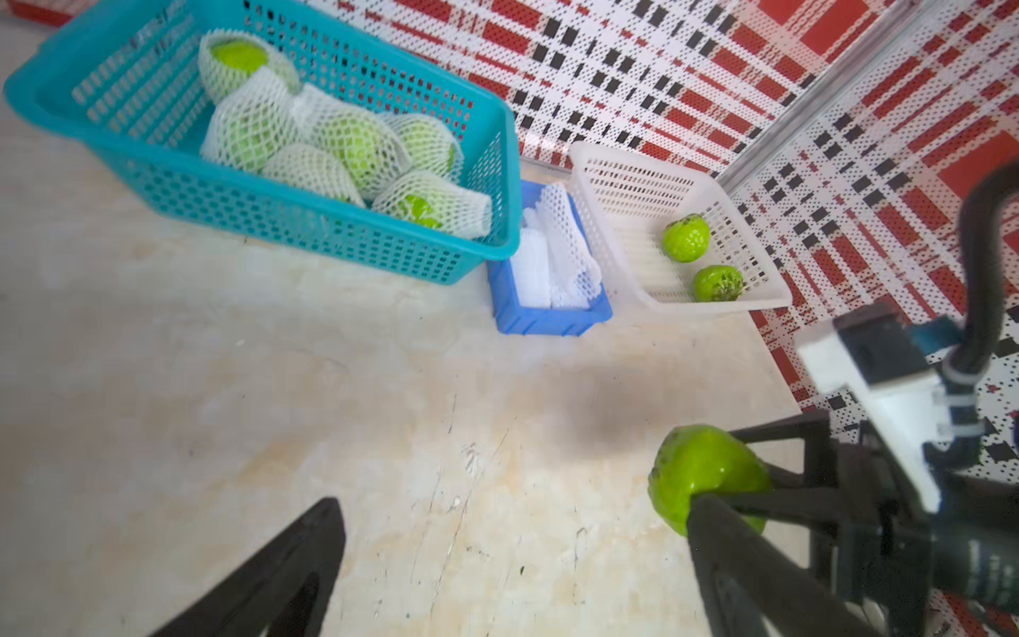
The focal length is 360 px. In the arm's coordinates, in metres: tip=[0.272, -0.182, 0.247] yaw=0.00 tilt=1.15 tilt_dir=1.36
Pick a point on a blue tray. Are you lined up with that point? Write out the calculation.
Blue tray: pixel (551, 324)
Going straight down, the gripper lands at: (381, 568)
Offset right in the image ≈ 0.133 m
Offset up in the image ≈ 0.218 m
Image right, in the arm's axes = (cos(yaw), sin(yaw)) = (cos(0.00), sin(0.00)) = (1.000, 0.000)
Image up, in the arm's axes = (-sin(yaw), cos(yaw)) = (0.000, 1.000)
Move = offset right × image right + offset up × image up = 0.133 × (1.000, 0.000) + 0.218 × (0.000, 1.000) = (0.133, 0.218) m
Target = tip + move = (0.272, -0.182) + (0.133, 0.218) = (0.405, 0.036) m
Length of the move = √(0.133² + 0.218²) = 0.255 m
Lined up (within 0.02 m)? 0.255 ≥ 0.02, so no
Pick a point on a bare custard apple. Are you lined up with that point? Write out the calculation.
Bare custard apple: pixel (700, 475)
Going straight down, the gripper lands at: (381, 568)
Offset right in the image ≈ 0.169 m
Offset up in the image ≈ 0.044 m
Image right, in the arm's axes = (cos(yaw), sin(yaw)) = (cos(0.00), sin(0.00)) = (1.000, 0.000)
Image up, in the arm's axes = (-sin(yaw), cos(yaw)) = (0.000, 1.000)
Move = offset right × image right + offset up × image up = 0.169 × (1.000, 0.000) + 0.044 × (0.000, 1.000) = (0.169, 0.044) m
Target = tip + move = (0.272, -0.182) + (0.169, 0.044) = (0.441, -0.138) m
Length of the move = √(0.169² + 0.044²) = 0.175 m
Lined up (within 0.02 m)? 0.175 ≥ 0.02, so no
